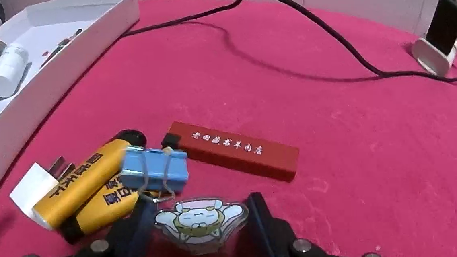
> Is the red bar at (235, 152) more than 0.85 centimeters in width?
yes
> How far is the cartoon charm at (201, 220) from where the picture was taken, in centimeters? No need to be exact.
11 centimeters
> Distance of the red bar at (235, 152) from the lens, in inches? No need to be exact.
5 inches
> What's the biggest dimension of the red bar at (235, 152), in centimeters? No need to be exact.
7 centimeters
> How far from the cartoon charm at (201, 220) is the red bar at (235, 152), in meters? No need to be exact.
0.04 meters
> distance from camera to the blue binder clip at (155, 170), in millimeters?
122 millimeters
